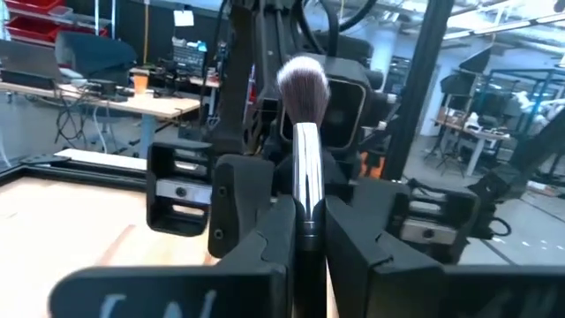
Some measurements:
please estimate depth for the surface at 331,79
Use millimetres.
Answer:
157 millimetres
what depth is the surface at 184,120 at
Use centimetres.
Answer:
195.5 centimetres
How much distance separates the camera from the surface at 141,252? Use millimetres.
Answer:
407 millimetres
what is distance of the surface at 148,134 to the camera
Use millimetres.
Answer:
2019 millimetres
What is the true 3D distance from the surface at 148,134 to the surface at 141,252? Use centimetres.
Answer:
181.1 centimetres
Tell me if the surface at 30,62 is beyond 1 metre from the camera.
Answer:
Yep
